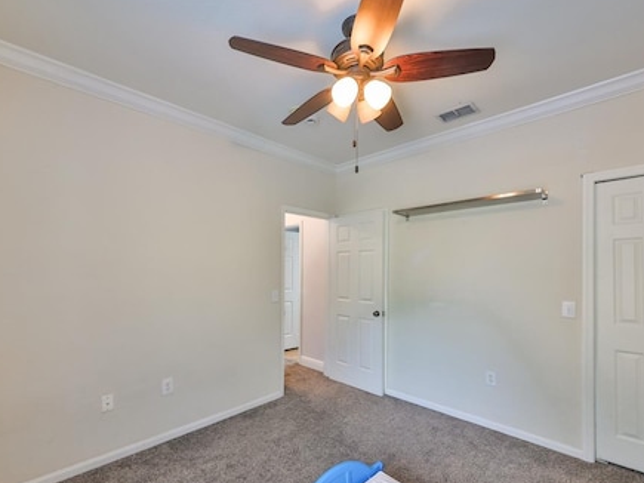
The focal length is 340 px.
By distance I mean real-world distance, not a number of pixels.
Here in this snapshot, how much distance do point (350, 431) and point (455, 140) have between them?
2758mm

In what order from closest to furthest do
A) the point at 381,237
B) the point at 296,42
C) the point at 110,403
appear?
the point at 296,42
the point at 110,403
the point at 381,237

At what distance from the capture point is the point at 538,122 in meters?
2.81

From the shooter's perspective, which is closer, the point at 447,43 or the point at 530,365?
the point at 447,43

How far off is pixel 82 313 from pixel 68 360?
311 millimetres

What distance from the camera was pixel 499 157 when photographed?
3.00 metres

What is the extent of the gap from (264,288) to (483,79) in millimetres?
2519

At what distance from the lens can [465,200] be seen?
3.00 m

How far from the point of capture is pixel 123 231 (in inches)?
96.8

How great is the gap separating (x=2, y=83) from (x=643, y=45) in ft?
12.3

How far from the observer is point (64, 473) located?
209 centimetres

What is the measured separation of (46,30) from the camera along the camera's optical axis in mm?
1872

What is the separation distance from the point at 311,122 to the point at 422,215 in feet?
4.63

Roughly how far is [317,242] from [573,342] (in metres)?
2.87

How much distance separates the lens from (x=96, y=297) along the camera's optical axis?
2.31m

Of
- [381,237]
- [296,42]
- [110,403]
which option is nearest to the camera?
[296,42]

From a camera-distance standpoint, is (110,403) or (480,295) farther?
(480,295)

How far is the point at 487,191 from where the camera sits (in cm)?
304

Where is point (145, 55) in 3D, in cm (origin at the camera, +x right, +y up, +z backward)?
(-109, 114, -210)

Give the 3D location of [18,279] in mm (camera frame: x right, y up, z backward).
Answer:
(-1841, -234, -1992)

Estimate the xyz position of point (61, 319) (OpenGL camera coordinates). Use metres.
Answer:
(-1.70, -0.51, -2.14)

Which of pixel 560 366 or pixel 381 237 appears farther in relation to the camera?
pixel 381 237

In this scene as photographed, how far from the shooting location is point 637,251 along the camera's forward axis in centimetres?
238
